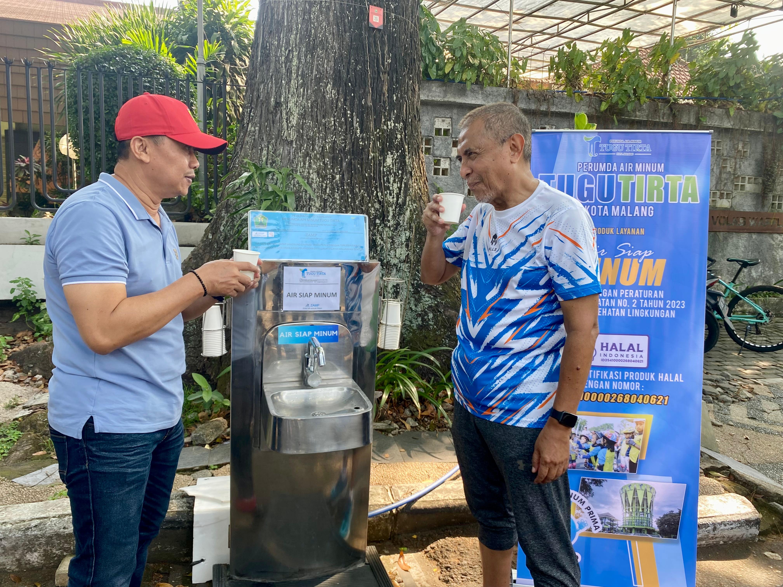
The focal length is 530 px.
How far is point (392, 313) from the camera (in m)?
2.322
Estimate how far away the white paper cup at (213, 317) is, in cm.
202.9
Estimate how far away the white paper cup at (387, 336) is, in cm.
232.6
